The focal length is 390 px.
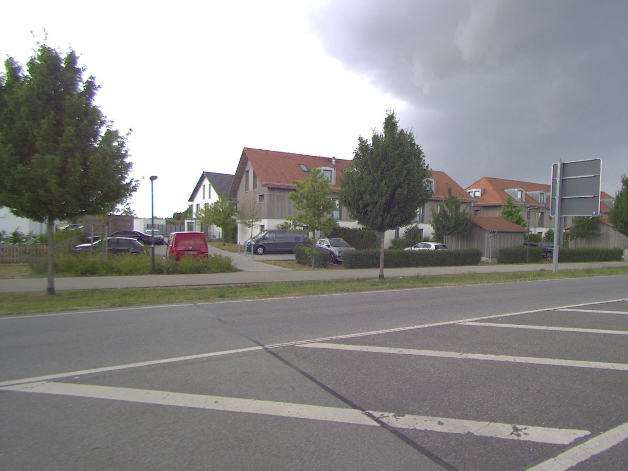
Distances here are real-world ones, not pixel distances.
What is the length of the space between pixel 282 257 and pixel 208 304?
775 inches

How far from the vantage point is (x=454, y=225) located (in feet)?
102

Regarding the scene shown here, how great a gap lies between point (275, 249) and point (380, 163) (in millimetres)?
18722

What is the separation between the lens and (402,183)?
15.2 metres

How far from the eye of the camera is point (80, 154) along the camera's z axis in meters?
11.0

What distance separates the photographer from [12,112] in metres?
10.1

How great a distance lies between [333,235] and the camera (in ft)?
122

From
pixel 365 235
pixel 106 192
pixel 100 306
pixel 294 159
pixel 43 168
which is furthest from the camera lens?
pixel 294 159

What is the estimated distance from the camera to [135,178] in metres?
12.6

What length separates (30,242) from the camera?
20.0m

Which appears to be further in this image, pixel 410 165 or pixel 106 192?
pixel 410 165

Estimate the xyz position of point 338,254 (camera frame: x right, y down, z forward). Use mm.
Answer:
(1650, 1186, 25661)

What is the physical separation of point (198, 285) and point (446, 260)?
1798 cm

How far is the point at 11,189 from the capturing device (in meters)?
10.5

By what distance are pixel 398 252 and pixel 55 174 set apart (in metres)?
18.3

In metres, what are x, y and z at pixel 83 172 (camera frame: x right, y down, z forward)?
(-6.18, -1.63, 10.82)

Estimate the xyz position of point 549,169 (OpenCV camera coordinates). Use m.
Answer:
(13.25, -3.55, 20.98)

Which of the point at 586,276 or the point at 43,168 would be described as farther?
the point at 586,276

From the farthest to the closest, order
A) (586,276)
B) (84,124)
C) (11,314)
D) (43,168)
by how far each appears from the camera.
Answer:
(586,276)
(84,124)
(43,168)
(11,314)

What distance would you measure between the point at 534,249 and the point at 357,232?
1560 cm

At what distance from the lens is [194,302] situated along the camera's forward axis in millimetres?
8338

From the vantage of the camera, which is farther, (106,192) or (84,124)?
(106,192)

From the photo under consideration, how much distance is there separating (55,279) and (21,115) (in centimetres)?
647
